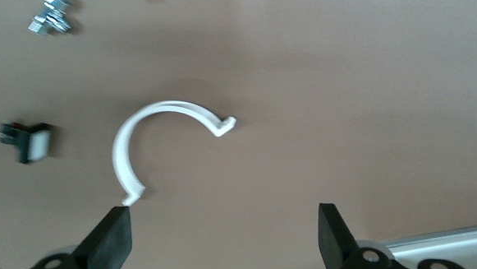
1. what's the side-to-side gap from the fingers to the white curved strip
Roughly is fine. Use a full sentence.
The TCP must translate sideways to align with the white curved strip, by 3 cm left.
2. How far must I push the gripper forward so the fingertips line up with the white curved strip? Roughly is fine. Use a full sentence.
The approach-axis offset between the TCP and the white curved strip is 25 cm.
